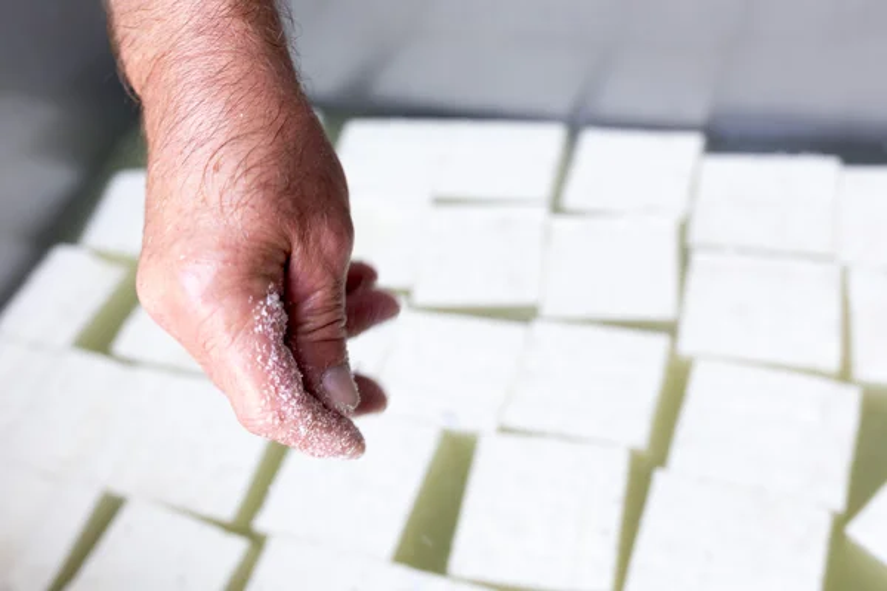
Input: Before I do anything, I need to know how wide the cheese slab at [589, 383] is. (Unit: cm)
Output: Around 10.1 centimeters across.
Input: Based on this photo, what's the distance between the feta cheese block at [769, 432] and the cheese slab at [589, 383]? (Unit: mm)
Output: The distance is about 119 millimeters.
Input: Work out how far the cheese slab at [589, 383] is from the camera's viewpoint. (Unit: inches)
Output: It's 33.5 inches away.
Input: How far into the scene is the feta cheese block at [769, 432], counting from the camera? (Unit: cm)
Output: 81.2 centimeters.
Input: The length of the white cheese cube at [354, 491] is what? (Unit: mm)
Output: Estimated 124 millimeters.
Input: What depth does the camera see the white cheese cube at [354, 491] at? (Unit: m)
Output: About 0.825 meters.
